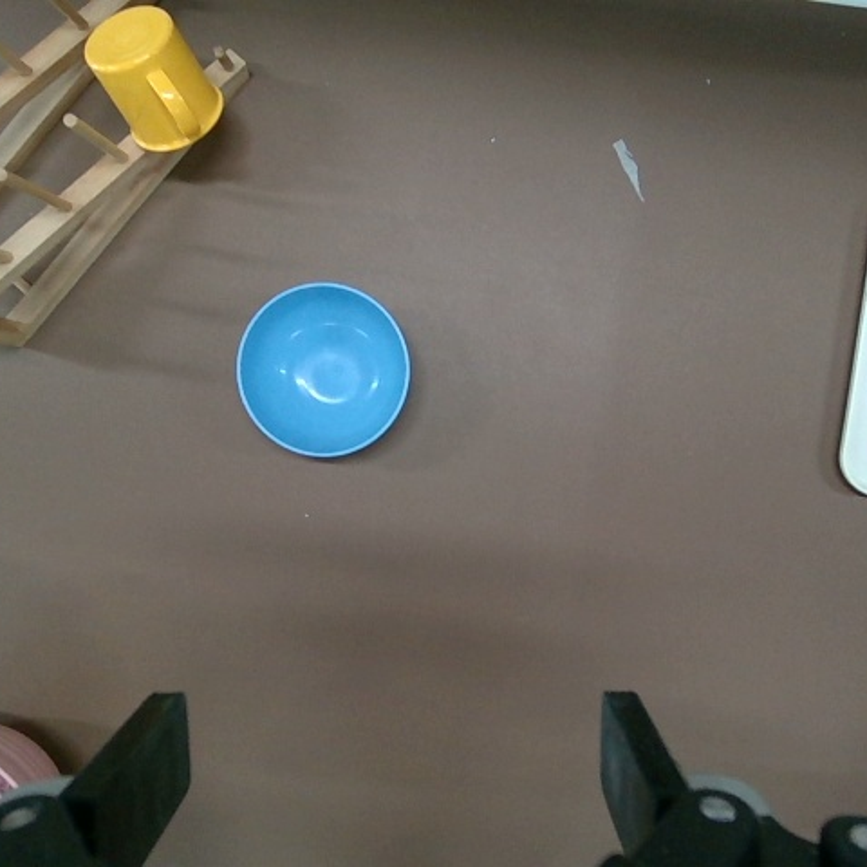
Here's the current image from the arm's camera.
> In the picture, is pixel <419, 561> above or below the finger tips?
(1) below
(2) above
2
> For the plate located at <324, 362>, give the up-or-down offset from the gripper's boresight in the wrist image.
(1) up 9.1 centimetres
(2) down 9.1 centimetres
1
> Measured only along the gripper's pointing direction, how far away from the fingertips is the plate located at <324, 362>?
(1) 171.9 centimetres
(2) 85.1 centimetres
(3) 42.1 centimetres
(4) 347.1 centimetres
3
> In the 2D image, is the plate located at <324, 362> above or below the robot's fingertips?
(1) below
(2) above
2
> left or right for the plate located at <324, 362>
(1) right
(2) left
2
